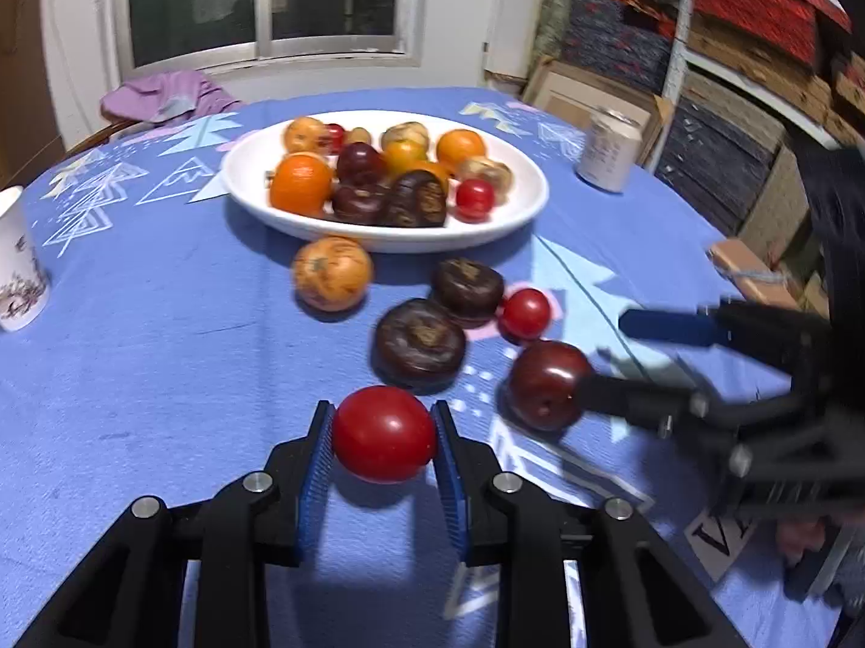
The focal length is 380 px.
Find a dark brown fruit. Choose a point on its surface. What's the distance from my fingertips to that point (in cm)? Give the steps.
Where the fingertips would meet: at (380, 418), depth ~ 13.1 cm
Dark brown fruit: at (469, 289), depth ~ 18.5 cm
Forward = object depth - fingertip depth = 18.5 - 13.1 = 5.4 cm
Right of the fingertips ~ 4.5 cm
Down from the fingertips ~ -5.1 cm
Total distance = sqrt(forward**2 + right**2 + down**2) = sqrt(5.4**2 + 4.5**2 + (-5.1)**2) = 8.7 cm
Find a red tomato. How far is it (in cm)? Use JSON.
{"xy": [385, 434], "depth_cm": 10.0}
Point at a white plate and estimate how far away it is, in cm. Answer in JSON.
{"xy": [256, 154], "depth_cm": 29.0}
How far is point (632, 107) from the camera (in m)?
0.895
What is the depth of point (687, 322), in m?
0.136
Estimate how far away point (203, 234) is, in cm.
24.6
